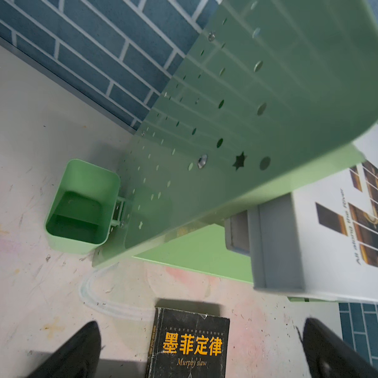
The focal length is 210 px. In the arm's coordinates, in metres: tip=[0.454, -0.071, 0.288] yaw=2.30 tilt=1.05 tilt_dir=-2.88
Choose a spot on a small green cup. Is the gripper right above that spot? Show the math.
Small green cup: at (80, 206)
Spot straight below the gripper: (75, 316)
Offset right in the image ≈ -0.026 m (as if seen from straight overhead; perspective puts the point's pixel right of the landing spot)
Offset up in the image ≈ 0.139 m
Image right, in the arm's axes = (cos(yaw), sin(yaw)) = (cos(2.30), sin(2.30)) = (-0.666, 0.746)
Image up, in the arm's axes = (-sin(yaw), cos(yaw)) = (-0.746, -0.666)
Move = offset right * image right + offset up * image up = -0.026 * (-0.666, 0.746) + 0.139 * (-0.746, -0.666) = (-0.086, -0.112) m
New position = tip + move = (0.454, -0.071) + (-0.086, -0.112) = (0.368, -0.183) m
Distance to move = sqrt((-0.086)^2 + (-0.112)^2) = 0.141 m
Lined up (within 0.02 m)? 0.141 >= 0.02, so no
